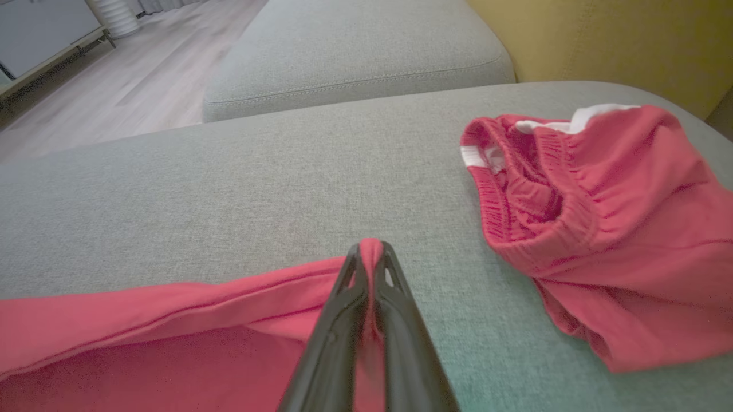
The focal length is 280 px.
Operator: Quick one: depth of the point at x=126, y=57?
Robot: approx. 193.3 centimeters
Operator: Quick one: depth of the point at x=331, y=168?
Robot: approx. 22.9 centimeters
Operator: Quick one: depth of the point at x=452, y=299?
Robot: approx. 15.2 centimeters
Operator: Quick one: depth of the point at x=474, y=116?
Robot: approx. 26.6 centimeters
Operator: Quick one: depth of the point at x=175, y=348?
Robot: approx. 13.8 centimeters
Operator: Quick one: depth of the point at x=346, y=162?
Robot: approx. 23.3 centimeters
